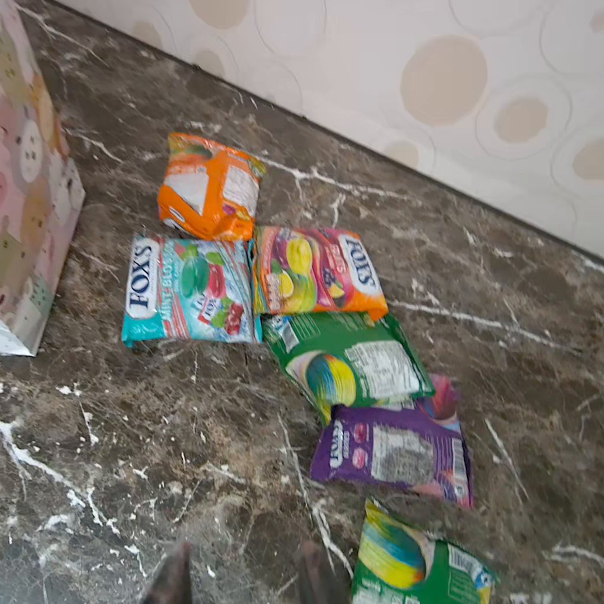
- If I drag the green packet at pixel (420, 582) straight toward the orange packet at pixel (208, 191), which way does it move in the image, right or left?
- Left
- Would a small leftward step of the gripper, as seen by the wrist camera, shrink its side-to-side gap to the green packet at pixel (420, 582)?
- No
- Reading the picture as a north-up map, is the orange packet at pixel (208, 191) further north than the green packet at pixel (420, 582)?
- Yes
